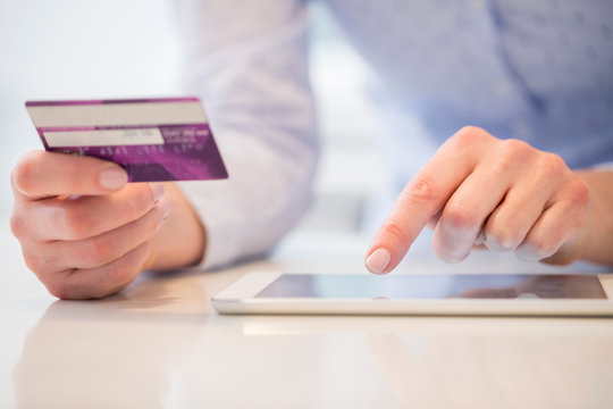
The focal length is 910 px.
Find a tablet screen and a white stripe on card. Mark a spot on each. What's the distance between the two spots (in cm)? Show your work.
Tablet screen: pixel (433, 288), depth: about 48.5 cm
White stripe on card: pixel (117, 115), depth: about 42.5 cm
Difference in the image plane: about 17.8 cm
Depth difference = 48.5 - 42.5 = 6.0 cm
Total distance = sqrt(difference in the image plane^2 + depth difference^2) = sqrt(17.8^2 + 6.0^2) = 18.8 cm
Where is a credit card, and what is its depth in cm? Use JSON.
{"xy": [133, 135], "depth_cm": 43.2}
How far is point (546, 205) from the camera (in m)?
0.48
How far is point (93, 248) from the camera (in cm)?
47.9
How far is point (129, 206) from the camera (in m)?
0.47
